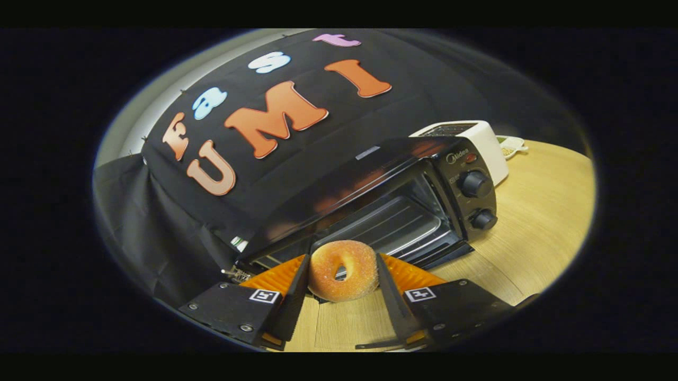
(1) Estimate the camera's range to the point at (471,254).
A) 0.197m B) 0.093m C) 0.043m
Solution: A
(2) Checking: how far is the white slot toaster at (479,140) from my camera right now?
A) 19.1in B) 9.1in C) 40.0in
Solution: B
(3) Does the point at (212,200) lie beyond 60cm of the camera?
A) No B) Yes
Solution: B
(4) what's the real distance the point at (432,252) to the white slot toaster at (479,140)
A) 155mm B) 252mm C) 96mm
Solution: B
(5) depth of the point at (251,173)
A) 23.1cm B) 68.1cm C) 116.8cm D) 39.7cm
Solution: B
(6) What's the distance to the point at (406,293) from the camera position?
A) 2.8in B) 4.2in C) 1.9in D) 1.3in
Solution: A
